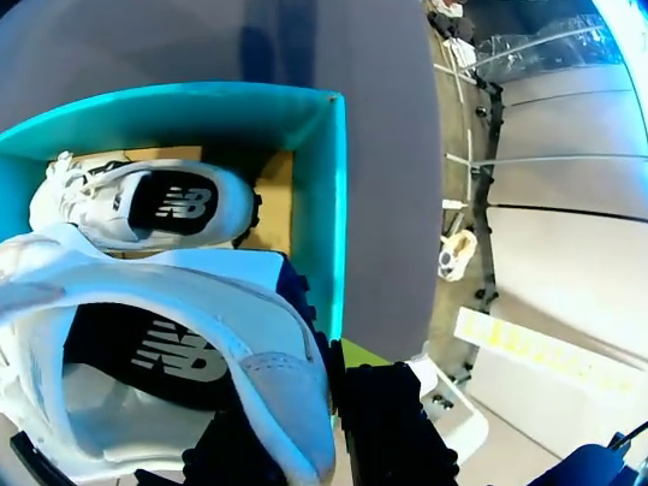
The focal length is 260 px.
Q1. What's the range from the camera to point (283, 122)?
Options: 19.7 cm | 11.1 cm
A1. 19.7 cm

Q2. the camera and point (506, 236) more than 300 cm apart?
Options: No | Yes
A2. No

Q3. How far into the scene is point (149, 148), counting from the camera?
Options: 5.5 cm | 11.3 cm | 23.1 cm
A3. 23.1 cm

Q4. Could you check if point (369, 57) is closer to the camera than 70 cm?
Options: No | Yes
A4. Yes

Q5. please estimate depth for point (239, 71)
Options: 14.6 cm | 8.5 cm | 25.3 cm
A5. 25.3 cm

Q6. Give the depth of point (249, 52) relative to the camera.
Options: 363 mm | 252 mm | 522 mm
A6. 252 mm

